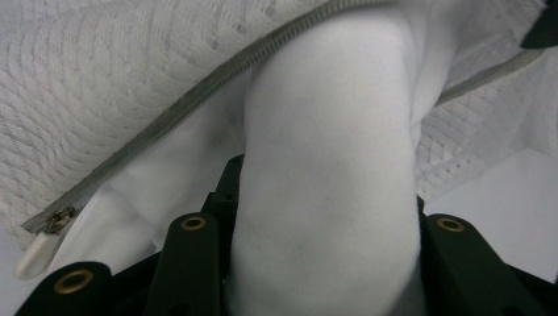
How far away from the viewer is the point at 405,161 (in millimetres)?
61

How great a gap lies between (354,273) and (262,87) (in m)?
0.048

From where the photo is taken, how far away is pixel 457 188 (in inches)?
7.22

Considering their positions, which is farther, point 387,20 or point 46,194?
point 46,194

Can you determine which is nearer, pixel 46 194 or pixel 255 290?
pixel 255 290

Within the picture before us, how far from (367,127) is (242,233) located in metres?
0.038

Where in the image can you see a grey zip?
(191,99)

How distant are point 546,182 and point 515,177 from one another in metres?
0.023

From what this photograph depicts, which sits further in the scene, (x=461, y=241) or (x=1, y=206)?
(x=1, y=206)

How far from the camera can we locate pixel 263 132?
70mm

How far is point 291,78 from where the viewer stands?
0.068 m

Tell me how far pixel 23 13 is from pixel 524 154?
34.5cm

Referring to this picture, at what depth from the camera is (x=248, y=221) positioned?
68 millimetres

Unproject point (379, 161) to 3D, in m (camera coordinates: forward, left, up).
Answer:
(0.058, -0.021, -0.001)

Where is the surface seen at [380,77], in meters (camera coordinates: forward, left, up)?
(0.064, -0.023, 0.018)

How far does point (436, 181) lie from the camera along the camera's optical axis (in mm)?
183

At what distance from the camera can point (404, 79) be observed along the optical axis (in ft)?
0.223

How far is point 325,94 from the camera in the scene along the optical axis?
0.208 feet
